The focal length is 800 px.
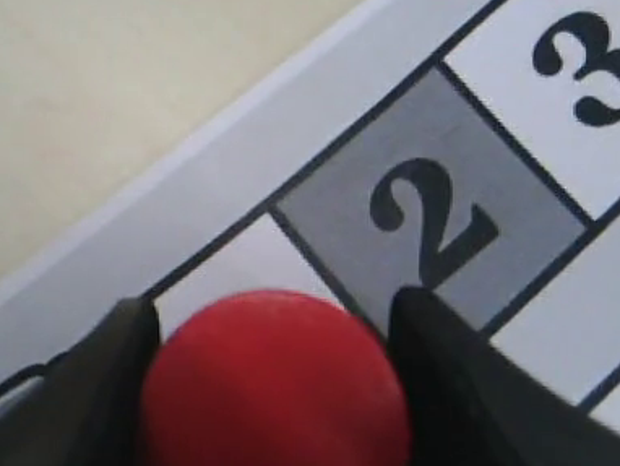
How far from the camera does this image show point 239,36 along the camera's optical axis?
0.546 feet

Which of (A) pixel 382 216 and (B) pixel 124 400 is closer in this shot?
(B) pixel 124 400

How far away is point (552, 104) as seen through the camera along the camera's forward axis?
16.5 centimetres

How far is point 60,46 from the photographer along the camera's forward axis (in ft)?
0.542

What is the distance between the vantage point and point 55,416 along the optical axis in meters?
0.083

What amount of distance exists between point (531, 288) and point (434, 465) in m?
0.067

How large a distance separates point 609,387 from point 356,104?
0.232ft

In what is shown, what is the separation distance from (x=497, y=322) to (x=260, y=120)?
2.38 inches

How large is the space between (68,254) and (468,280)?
3.08 inches

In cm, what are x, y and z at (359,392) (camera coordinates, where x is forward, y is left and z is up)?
(9.8, -0.6, -1.9)

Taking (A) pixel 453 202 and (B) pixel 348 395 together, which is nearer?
(B) pixel 348 395

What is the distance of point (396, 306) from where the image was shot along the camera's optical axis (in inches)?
4.43

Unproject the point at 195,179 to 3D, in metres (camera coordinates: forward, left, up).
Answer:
(0.161, 0.023, 0.011)

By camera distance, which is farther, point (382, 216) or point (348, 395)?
point (382, 216)

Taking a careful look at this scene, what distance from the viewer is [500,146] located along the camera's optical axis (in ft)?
0.535

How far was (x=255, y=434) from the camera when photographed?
0.316 ft

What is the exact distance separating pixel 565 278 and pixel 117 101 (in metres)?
0.095

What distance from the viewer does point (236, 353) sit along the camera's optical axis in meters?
0.098

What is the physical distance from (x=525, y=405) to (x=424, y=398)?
1.8 centimetres

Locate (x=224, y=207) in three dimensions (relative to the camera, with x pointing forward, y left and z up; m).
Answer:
(0.160, 0.017, 0.005)

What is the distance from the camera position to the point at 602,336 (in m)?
0.157
